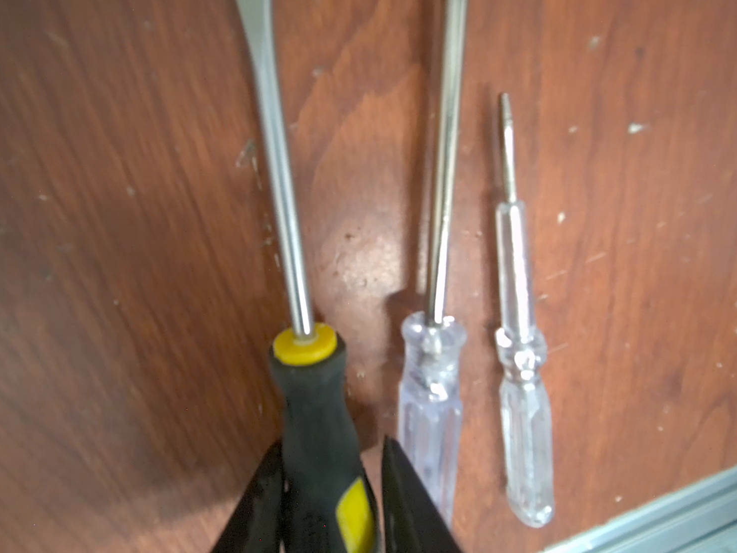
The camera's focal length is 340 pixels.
**Working rightmost-first in the camera view, which should be grasped before the other, the bright steel shaft at <455, 4> or the screwdriver at <328, 497>?
(a) the bright steel shaft
(b) the screwdriver**
(a) the bright steel shaft

**If I'm facing the camera, should I look to my right or left of the screwdriver at <328, 497> to find the bright steel shaft at <455, 4>?
(a) right
(b) left**
(b) left

